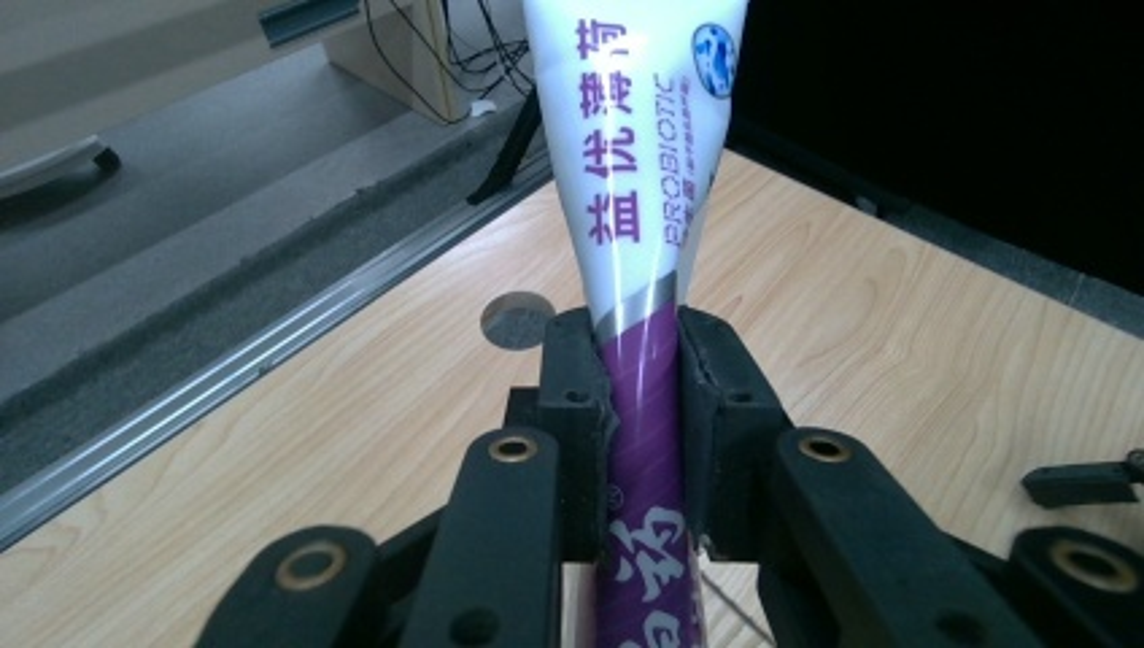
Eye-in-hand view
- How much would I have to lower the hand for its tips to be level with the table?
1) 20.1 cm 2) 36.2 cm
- 1)
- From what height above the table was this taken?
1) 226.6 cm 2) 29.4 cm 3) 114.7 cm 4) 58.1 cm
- 2)
